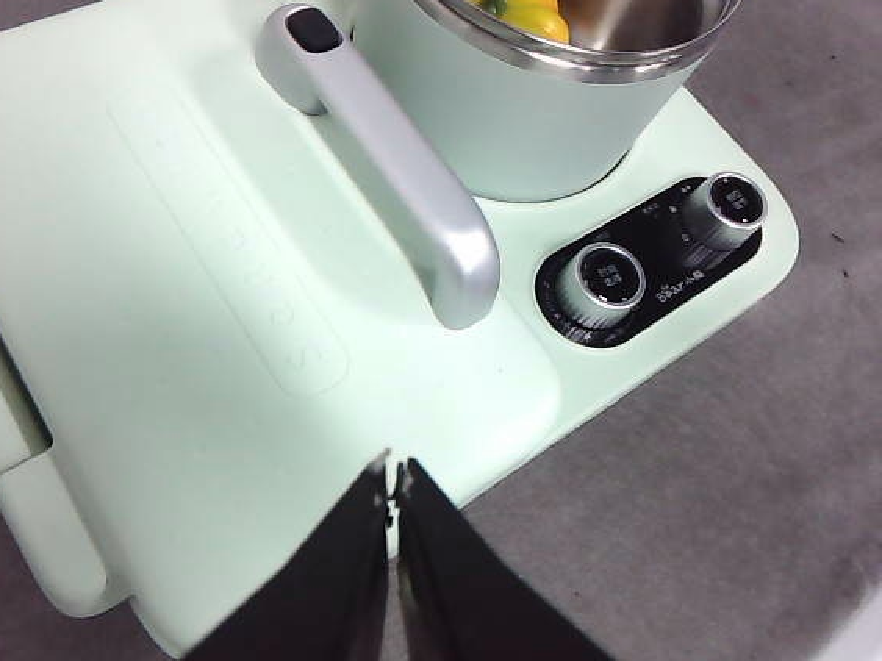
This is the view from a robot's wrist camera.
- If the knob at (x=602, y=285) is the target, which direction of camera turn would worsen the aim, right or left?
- Left.
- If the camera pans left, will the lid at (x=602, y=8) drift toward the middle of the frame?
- No.
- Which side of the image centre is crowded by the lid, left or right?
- Right.
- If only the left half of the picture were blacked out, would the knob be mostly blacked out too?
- No.
